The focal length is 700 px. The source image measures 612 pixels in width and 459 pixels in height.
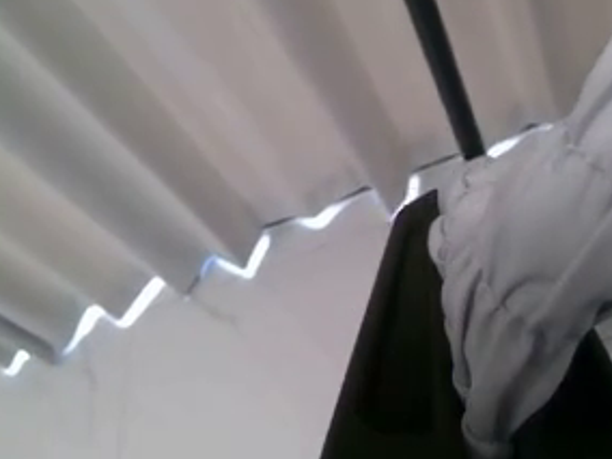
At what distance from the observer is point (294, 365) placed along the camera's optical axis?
1.506 m

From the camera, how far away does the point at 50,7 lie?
1.201 metres

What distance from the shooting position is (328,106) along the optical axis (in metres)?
1.353

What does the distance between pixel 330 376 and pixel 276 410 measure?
0.138 metres

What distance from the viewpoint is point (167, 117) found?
1.414 meters

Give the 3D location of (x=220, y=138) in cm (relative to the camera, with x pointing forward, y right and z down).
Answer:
(147.2, -16.8, -18.7)

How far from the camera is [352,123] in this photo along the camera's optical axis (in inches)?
55.77

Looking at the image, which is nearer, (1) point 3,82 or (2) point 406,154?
(1) point 3,82

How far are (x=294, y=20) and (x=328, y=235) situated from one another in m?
0.585

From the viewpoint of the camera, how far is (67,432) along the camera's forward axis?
5.493ft

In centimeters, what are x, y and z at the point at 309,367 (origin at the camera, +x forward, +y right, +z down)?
(148.5, 1.3, 29.1)

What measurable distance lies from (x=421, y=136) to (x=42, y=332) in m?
1.026

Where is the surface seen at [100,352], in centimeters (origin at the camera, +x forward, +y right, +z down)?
(177.6, -49.1, 30.0)

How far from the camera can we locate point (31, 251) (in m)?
1.621

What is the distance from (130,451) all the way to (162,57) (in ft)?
2.769

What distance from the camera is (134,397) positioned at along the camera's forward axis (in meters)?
1.649

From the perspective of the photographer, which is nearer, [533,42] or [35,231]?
[533,42]

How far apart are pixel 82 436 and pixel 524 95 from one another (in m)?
1.239

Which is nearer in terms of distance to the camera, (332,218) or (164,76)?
(164,76)

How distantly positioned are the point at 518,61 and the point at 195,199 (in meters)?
0.733

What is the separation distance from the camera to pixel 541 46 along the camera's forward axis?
1318 mm
